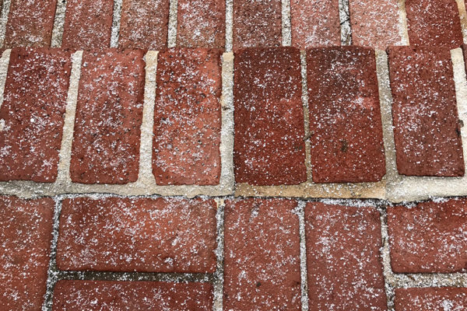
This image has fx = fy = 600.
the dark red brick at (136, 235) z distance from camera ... 77.6cm
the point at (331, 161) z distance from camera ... 77.1cm
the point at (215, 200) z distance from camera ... 78.1cm
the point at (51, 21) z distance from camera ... 86.6cm
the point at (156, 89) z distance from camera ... 79.8cm
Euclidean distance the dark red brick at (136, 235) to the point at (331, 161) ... 26.7cm
